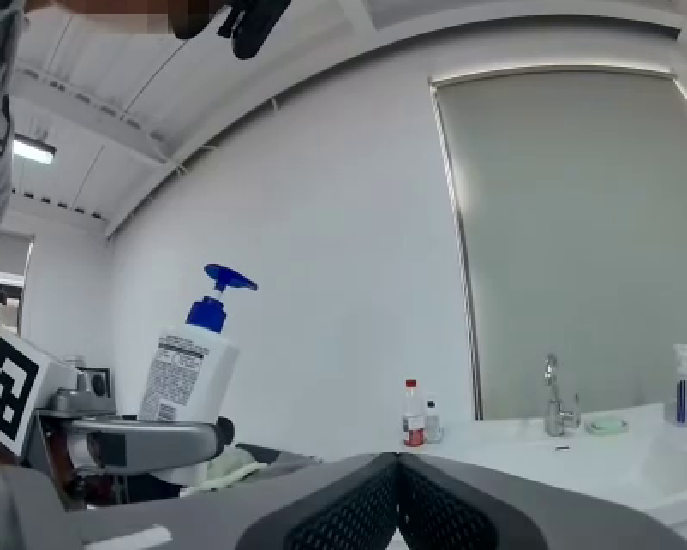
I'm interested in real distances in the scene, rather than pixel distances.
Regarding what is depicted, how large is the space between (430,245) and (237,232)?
110.7 centimetres

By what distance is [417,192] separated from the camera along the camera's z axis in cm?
101.2

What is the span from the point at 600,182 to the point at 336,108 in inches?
53.11

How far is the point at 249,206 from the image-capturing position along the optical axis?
4.948 ft

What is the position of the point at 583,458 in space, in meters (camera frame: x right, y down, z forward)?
(0.574, 0.438, 0.361)

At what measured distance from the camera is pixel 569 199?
834 mm

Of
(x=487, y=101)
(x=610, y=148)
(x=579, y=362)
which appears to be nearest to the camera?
(x=579, y=362)

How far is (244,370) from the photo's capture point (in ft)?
4.174

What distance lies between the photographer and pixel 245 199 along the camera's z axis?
5.053ft

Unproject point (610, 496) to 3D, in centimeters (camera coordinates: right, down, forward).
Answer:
(50.4, 42.0, 21.8)

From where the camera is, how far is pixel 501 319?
2.891 ft

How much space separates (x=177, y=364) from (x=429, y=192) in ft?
3.310

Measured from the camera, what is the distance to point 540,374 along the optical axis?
0.756 meters

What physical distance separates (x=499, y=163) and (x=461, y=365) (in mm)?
917

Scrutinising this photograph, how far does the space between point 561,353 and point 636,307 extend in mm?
382

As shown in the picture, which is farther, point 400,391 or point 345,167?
point 345,167

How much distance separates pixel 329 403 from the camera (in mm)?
986

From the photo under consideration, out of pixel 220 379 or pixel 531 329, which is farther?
pixel 531 329

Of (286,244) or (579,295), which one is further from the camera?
(286,244)

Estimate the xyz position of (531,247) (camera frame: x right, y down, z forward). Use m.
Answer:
(0.745, -0.137, 0.879)

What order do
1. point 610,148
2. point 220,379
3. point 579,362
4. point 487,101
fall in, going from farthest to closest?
point 487,101 > point 610,148 > point 579,362 > point 220,379

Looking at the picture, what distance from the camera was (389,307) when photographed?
0.950 metres

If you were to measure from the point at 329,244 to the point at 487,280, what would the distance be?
26.96 inches
